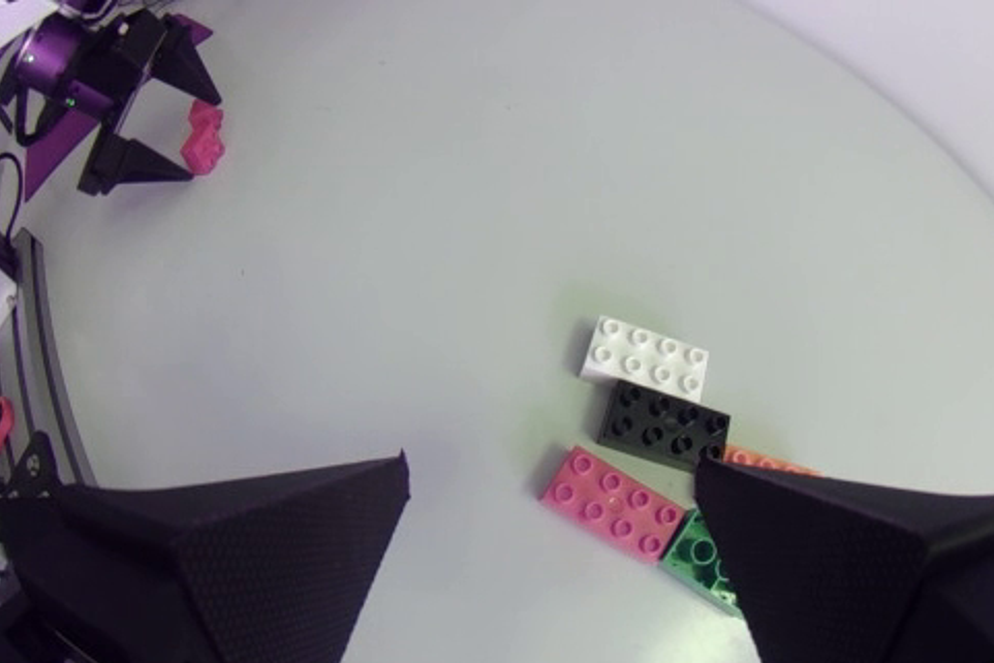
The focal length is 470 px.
<question>How much is the width of the small pink brick at column 598, row 496?</question>
<answer>roughly 3.2 centimeters</answer>
<question>Quick one: depth of the small pink brick at column 598, row 496?</question>
<answer>roughly 20.9 centimeters</answer>
<question>Give the depth of the green brick at column 689, row 560 relative to the camera.</question>
<answer>roughly 20.2 centimeters</answer>
